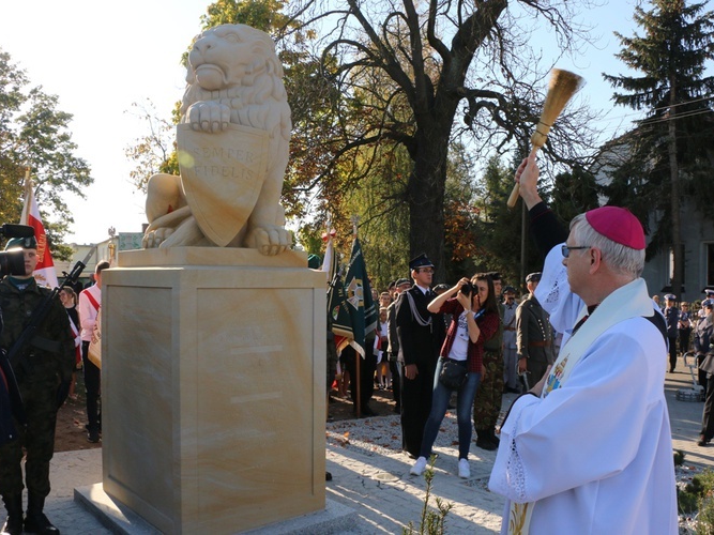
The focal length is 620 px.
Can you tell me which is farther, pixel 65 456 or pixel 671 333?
pixel 671 333

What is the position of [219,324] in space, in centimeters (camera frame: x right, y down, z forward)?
(-86, 36, 383)

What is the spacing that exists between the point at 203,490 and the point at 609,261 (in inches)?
109

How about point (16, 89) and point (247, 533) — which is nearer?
point (247, 533)

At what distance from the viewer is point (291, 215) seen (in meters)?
16.1

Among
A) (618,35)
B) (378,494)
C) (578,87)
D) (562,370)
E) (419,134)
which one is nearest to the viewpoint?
(562,370)

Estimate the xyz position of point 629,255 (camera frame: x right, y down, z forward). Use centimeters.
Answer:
(94, -4, 214)

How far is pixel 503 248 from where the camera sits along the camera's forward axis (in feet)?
104

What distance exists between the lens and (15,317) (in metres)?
4.28

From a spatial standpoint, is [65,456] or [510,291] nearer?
[65,456]

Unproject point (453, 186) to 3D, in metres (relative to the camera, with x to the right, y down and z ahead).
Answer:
(3.86, -3.24, 24.82)

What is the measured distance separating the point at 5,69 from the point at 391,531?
29008mm

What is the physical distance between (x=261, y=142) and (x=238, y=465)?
2.13 m

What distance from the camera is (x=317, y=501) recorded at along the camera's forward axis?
14.2ft

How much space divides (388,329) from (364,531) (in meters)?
6.30

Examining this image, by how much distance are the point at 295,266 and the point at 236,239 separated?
475mm

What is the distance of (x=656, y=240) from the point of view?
990 inches

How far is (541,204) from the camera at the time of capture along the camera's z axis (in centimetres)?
312

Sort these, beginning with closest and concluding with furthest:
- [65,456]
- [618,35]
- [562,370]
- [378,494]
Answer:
[562,370] → [378,494] → [65,456] → [618,35]

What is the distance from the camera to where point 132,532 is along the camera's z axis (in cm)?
390

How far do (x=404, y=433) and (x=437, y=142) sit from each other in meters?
8.29

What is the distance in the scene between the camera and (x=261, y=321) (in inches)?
160

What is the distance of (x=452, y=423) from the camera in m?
8.80
